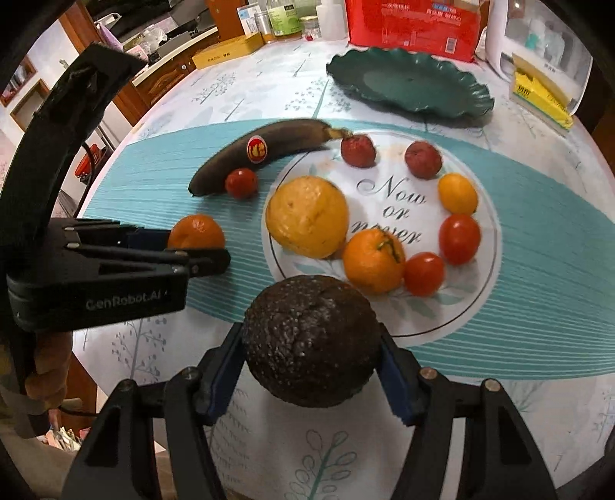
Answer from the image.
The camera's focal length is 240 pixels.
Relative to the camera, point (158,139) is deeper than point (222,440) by 16.6 centimeters.
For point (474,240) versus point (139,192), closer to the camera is point (474,240).
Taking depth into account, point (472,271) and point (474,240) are 2.9 centimeters apart.
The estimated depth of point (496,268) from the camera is 14.0 centimeters.
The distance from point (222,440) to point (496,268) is 24.3 centimeters.
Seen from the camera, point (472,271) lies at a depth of 14.3 centimeters.
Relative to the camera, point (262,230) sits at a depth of 18.4 centimeters.
